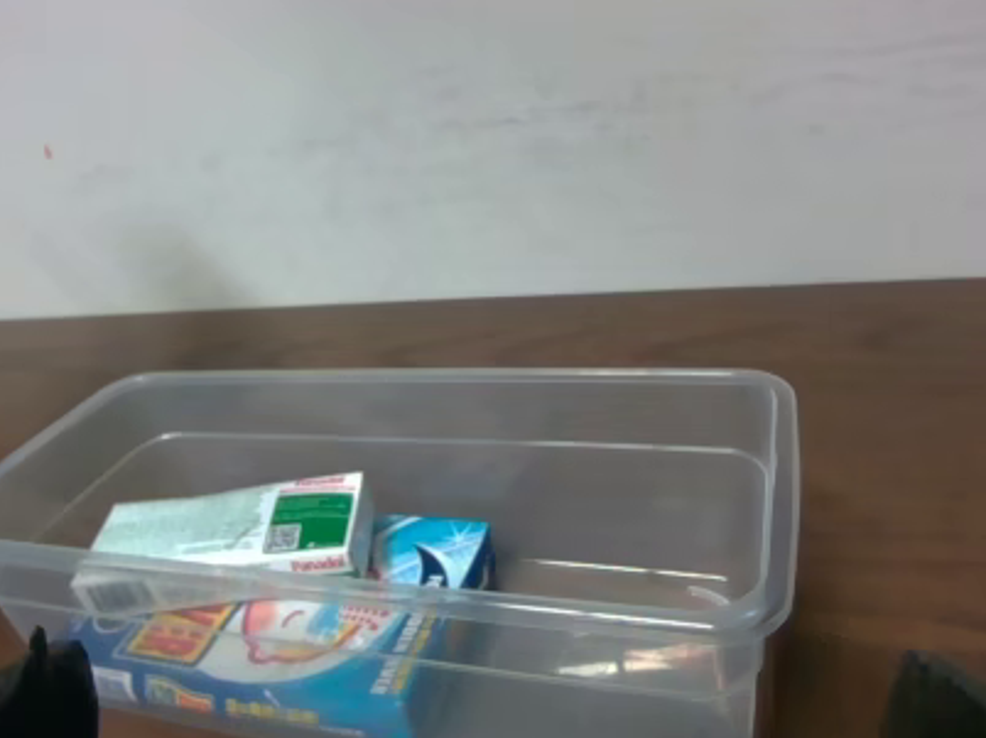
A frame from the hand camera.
In terms of the image's left and right, which way does the container at (624, 469) go to reach the blue carton at (290, 660)? Left
To get to the blue carton at (290, 660), what vertical direction in the photo does the container at (624, 469) need to move in? Down
Would the fingertips undershoot the container at (624, 469) if the gripper advanced 0.36 m? No
